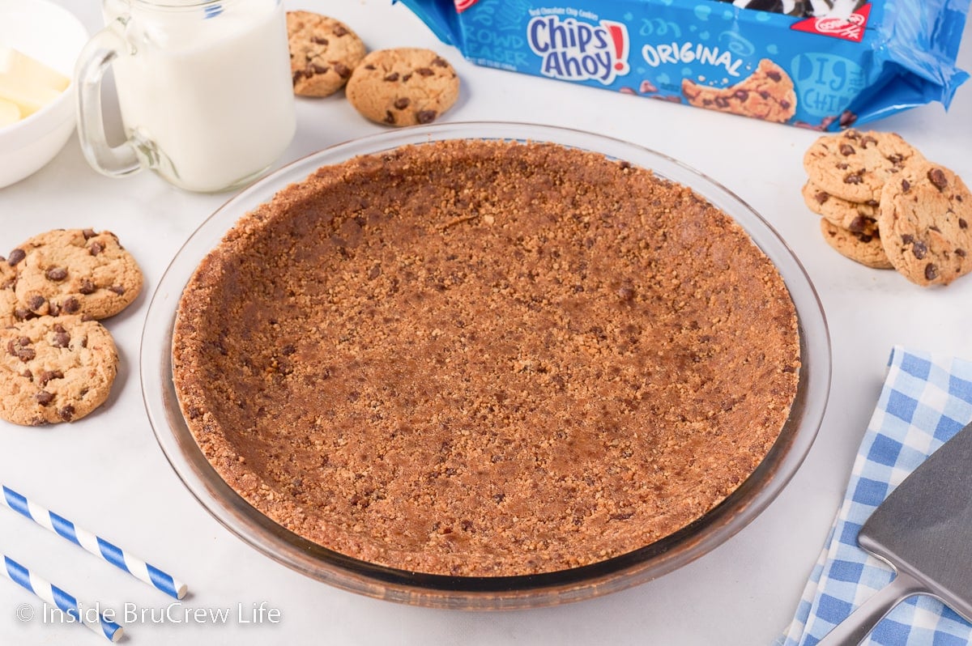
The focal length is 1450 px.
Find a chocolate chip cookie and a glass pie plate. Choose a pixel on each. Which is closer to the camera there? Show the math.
Chocolate chip cookie: at (76, 274), depth ≈ 60.6 cm
Glass pie plate: at (520, 584), depth ≈ 49.0 cm
Compare the depths: 49.0 < 60.6
Closer: glass pie plate
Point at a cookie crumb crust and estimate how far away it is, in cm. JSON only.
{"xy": [484, 359], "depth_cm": 57.7}
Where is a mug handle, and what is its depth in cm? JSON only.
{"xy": [92, 103], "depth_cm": 60.9}
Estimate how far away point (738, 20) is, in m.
0.655
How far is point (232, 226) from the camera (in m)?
0.596
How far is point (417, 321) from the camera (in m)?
0.591
